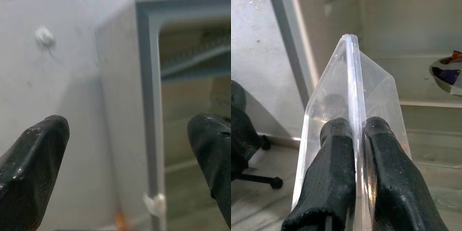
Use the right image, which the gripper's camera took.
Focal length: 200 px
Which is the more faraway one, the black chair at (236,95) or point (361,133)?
the black chair at (236,95)

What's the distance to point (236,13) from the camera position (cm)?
74.6 cm

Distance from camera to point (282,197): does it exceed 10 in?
yes

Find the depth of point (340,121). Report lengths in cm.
8.9 cm

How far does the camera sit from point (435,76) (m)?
0.389 m

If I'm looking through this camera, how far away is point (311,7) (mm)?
277 mm

